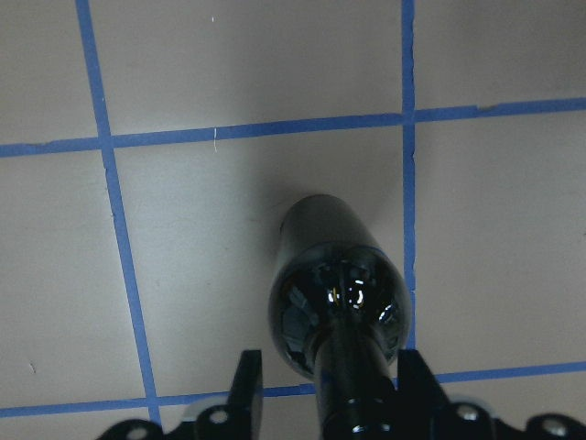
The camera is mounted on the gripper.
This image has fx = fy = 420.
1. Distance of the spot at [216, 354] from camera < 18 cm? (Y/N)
N.
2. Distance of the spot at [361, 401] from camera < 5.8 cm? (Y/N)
N.
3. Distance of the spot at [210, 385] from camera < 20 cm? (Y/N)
N.
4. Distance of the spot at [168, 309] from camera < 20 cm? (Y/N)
N.
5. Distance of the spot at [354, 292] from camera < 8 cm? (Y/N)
N.
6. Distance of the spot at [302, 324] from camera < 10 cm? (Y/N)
N.
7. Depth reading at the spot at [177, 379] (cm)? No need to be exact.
39 cm.
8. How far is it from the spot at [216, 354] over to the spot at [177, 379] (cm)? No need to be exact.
5 cm.
